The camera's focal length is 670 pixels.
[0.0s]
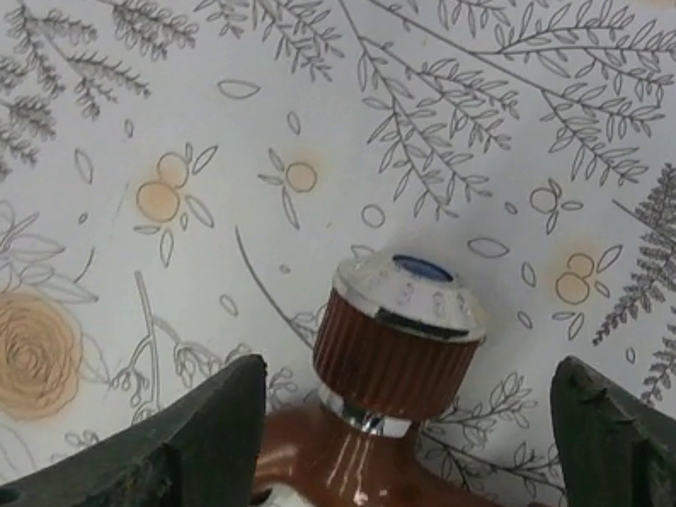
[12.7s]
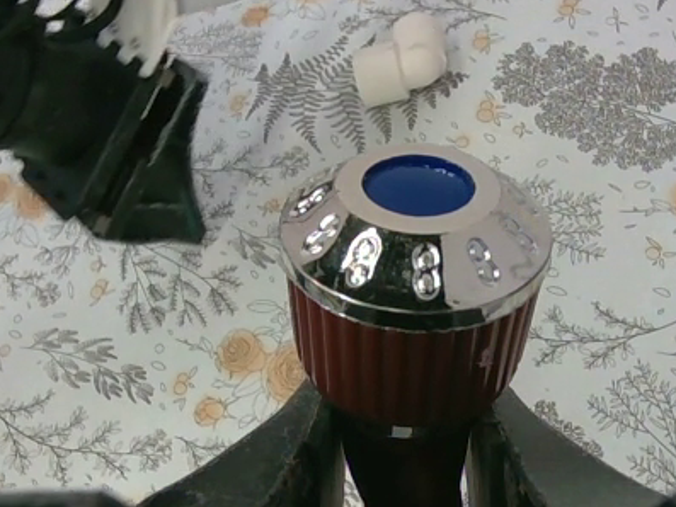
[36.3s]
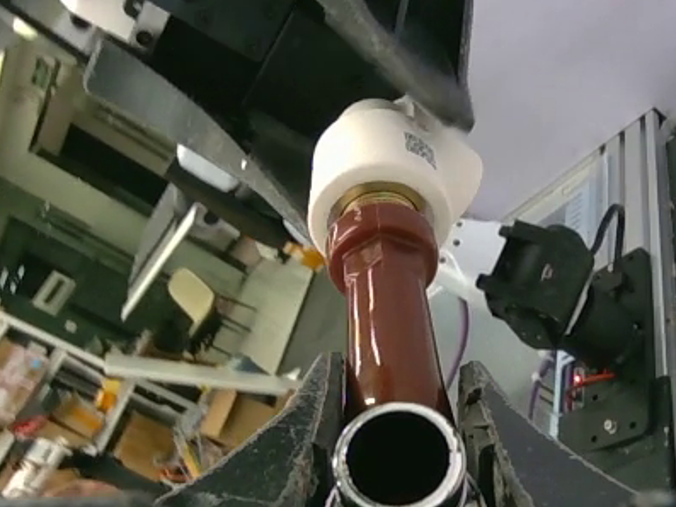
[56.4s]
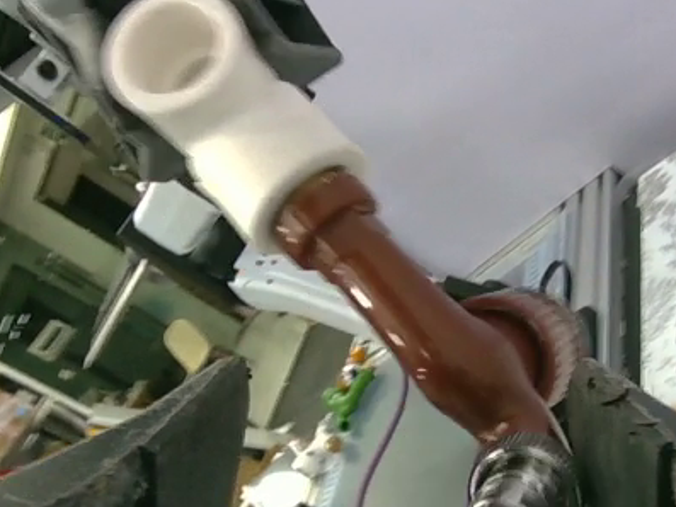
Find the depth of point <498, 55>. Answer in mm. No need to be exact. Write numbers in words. Six hundred ninety-nine millimetres
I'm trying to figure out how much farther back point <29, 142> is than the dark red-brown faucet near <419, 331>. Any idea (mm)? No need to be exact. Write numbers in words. Four thousand seven hundred twelve millimetres
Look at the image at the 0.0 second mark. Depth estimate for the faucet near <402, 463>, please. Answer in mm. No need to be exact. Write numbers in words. One hundred sixty-two millimetres
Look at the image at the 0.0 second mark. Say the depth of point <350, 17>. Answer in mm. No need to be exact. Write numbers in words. One hundred seventy-nine millimetres
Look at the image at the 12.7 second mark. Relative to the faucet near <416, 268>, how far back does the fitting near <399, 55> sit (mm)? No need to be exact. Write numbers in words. Three hundred fifty-nine millimetres
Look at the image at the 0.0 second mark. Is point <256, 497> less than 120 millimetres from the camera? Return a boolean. False
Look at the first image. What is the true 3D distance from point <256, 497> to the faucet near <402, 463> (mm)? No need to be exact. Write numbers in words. Fifty-one millimetres
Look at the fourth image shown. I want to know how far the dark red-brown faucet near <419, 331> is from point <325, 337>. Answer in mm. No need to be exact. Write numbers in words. Four thousand five hundred forty-six millimetres
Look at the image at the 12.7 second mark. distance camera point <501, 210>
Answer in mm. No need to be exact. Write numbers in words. Ninety millimetres
